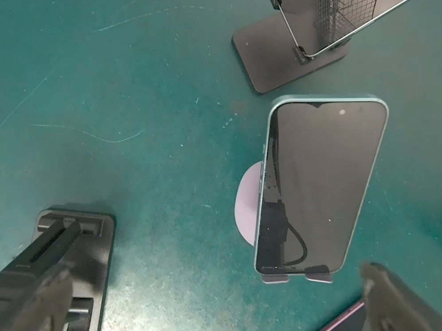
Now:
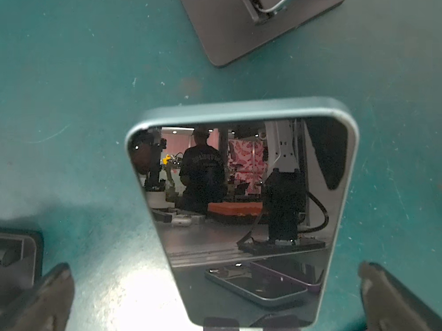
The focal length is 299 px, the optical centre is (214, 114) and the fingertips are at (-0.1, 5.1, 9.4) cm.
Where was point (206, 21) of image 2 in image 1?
[253, 61]
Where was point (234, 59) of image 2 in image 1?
[272, 89]
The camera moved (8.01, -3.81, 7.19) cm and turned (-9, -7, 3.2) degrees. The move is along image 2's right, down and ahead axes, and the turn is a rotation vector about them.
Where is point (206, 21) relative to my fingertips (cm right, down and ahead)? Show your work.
Same point in image 1: (253, 61)
Lens distortion: small
With the camera's turn undone = (253, 61) rotated by (9, 7, -3.2) degrees = (289, 5)
Shift in x = 289 - 206 = 83 px
Pixels from centre = 289 - 214 = 75 px
Depth = (focal length * move right - pixels from centre * move ahead) / shift = (299 * 8.01 - 75 * 7.19) / 83 = (2394.99 - 539.25) / 83 = 1855.74 / 83 = 22.4 cm
Right of the camera: about -0.6 cm
Down from the camera: about -6.5 cm
Offset = (right, down, depth) - fingertips = (-0.6, -6.5, 22.4) - (-0.1, 5.1, 9.4) = (-0.5, -11.6, 13.0) cm
Between the fingers? no
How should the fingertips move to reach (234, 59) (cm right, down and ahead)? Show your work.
Same point in image 1: (272, 89)
Lens distortion: small
With the camera's turn undone = (272, 89) rotated by (9, 7, -3.2) degrees = (310, 35)
Shift in x = 310 - 234 = 76 px
Pixels from centre = 310 - 214 = 96 px
Depth = (focal length * move right - pixels from centre * move ahead) / shift = (299 * 8.01 - 96 * 7.19) / 76 = (2394.99 - 690.24) / 76 = 1704.75 / 76 = 22.4 cm
Right of the camera: about 1.5 cm
Down from the camera: about -3.9 cm
Offset = (right, down, depth) - fingertips = (1.5, -3.9, 22.4) - (-0.1, 5.1, 9.4) = (1.6, -9.0, 13.0) cm
Between the fingers? no
